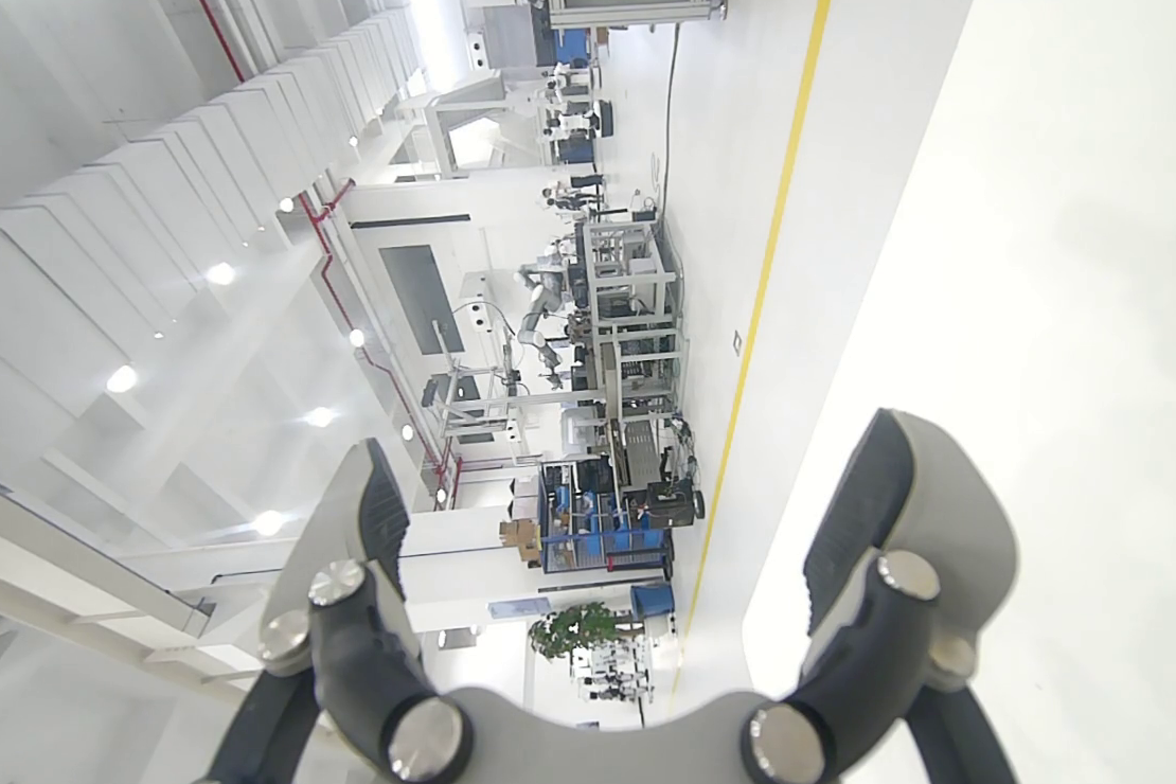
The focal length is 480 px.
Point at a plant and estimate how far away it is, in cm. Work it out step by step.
Location: (586, 624)
Endpoints: (530, 643), (614, 615)
Size in the image = sqrt((614 - 530)^2 + (643 - 615)^2) = 89 px
Physical size: about 112.8 cm
Distance from the camera = focal length * physical size / size in the image = 480 * 112.8 / 89 = 608.4 cm
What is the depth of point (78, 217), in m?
3.281
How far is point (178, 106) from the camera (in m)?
4.164
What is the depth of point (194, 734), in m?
4.786
